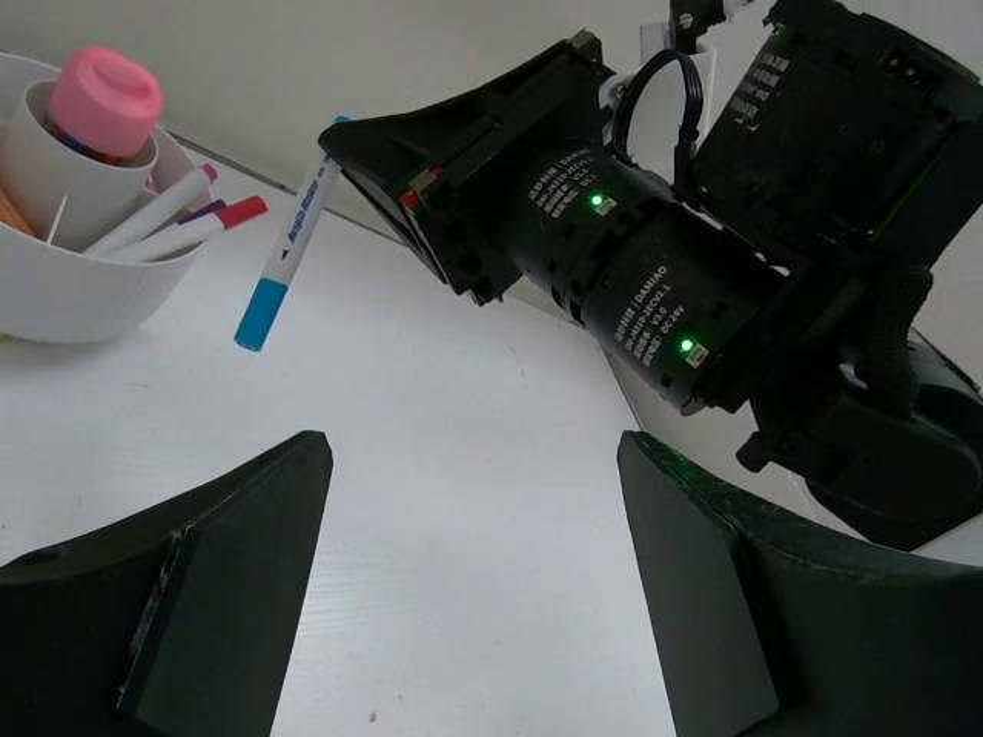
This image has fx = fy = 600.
Is the pen seen at <323, 175> still farther away than 8.6 centimetres along the line the tool tip is pointing? (yes/no)

yes

to reach the pen seen at <323, 175> do the jaws go right? (yes/no)

no

